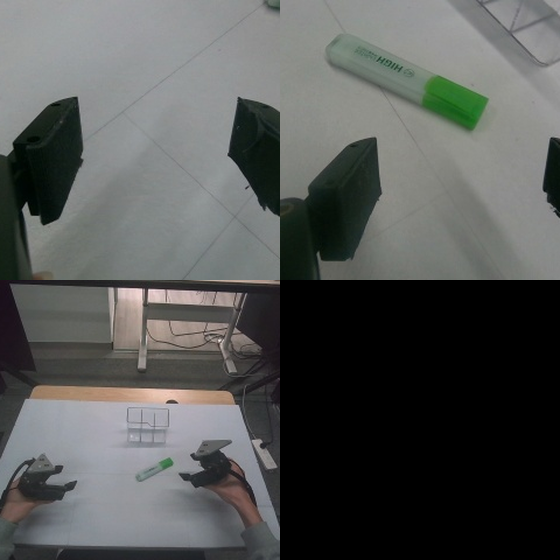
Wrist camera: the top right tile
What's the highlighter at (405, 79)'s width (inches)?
0.9 in
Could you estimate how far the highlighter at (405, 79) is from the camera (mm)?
172 mm
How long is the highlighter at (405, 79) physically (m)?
0.118 m
